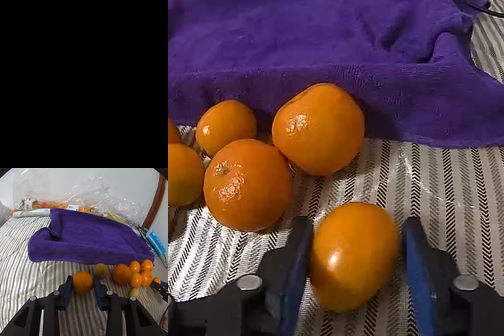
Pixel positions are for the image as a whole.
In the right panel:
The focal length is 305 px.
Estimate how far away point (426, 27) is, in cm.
18.0
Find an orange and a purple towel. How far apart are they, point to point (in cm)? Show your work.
Orange: at (354, 253), depth ~ 9.6 cm
Purple towel: at (302, 45), depth ~ 23.2 cm
Gap in the image plane ~ 12.5 cm
Depth gap = 23.2 - 9.6 = 13.6 cm
Total distance = sqrt(gap in the image plane**2 + depth gap**2) = sqrt(12.5**2 + 13.6**2) = 18.5 cm
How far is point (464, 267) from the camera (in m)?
0.114
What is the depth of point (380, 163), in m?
0.154
